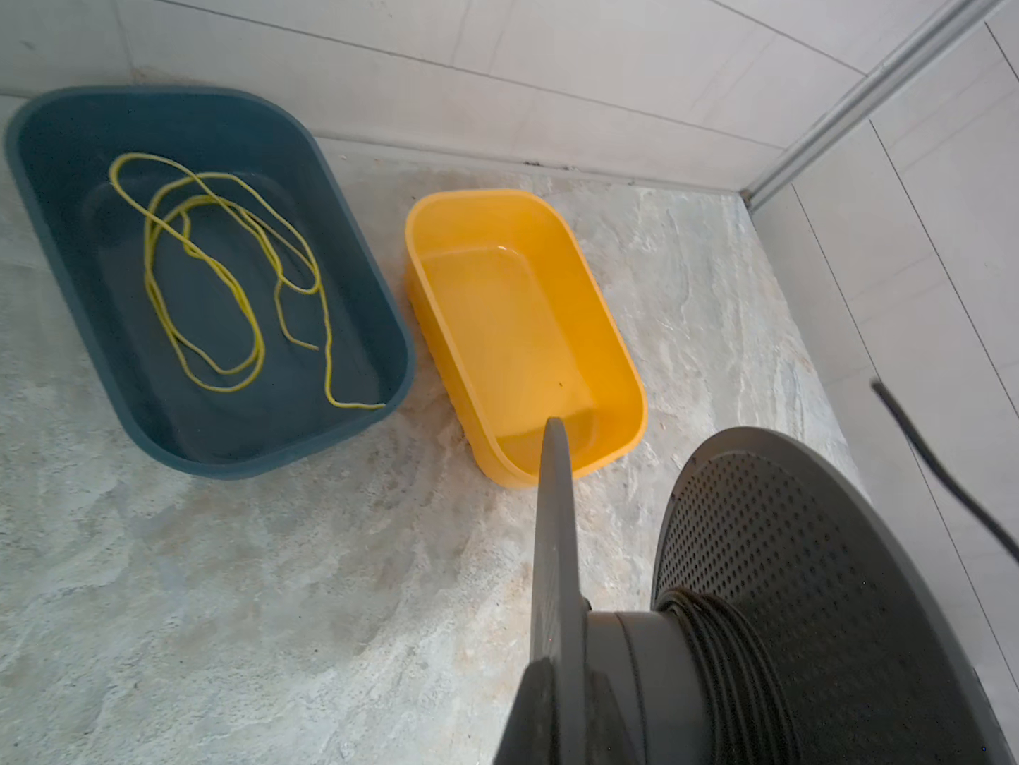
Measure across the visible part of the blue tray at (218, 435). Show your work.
True size ≈ 24.7 cm
Opposite edges: (133, 86), (300, 457)
Apparent size = sqrt((300 - 133)^2 + (457 - 86)^2) = 407 px
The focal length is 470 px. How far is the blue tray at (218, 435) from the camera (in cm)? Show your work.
Depth = focal length * true size / apparent size = 470 * 24.7 / 407 = 28.5 cm
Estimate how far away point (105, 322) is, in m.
0.285
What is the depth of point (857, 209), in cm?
69.3
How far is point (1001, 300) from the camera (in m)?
0.585
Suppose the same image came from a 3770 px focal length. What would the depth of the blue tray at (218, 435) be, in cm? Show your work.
Depth = focal length * true size / apparent size = 3770 * 24.7 / 407 = 228.8 cm
